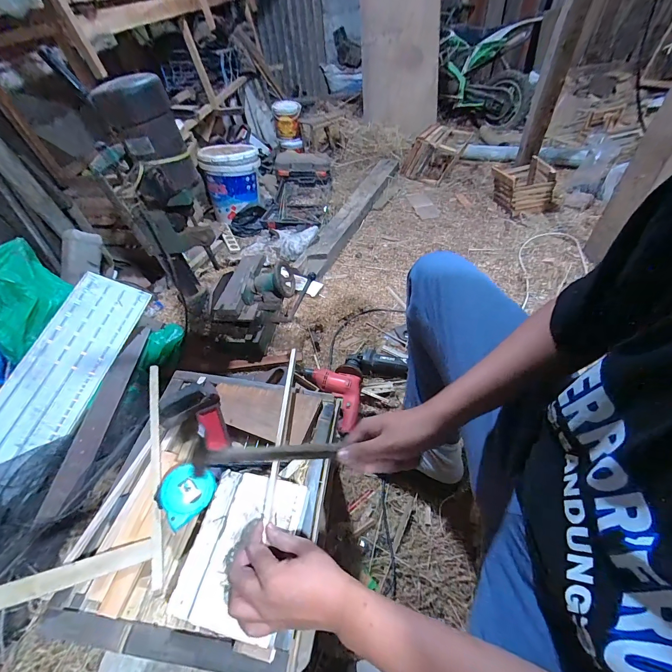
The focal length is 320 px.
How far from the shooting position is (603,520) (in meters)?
0.245

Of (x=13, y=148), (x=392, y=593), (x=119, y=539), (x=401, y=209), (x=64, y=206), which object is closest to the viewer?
(x=119, y=539)

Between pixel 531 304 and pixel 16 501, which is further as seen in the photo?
pixel 531 304

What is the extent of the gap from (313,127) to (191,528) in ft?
7.642

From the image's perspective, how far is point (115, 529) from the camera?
48.2 cm

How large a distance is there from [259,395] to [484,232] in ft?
4.415

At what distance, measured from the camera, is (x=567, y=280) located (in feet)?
3.773

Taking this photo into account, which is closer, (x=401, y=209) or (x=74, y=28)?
(x=74, y=28)

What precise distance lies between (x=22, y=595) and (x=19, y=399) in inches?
28.68

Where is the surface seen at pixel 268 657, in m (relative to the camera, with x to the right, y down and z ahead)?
(-0.082, 0.395, 0.395)

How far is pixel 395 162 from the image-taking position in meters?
1.976

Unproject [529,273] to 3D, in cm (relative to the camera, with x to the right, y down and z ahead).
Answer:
(74.5, -24.2, 124.0)

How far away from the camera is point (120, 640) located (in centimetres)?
40.9

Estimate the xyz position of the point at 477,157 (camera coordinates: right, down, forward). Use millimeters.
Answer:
(828, -1042, 1880)

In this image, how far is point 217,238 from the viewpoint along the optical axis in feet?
5.520

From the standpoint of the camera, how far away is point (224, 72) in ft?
6.908

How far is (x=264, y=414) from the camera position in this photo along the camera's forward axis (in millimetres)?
582

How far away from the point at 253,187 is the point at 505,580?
1.783 metres

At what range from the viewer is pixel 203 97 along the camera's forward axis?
2026 mm

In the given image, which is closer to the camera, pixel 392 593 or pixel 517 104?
pixel 392 593

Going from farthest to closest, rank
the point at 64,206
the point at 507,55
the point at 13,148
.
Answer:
the point at 507,55 → the point at 64,206 → the point at 13,148

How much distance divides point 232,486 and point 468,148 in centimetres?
214.7

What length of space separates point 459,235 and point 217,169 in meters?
1.222
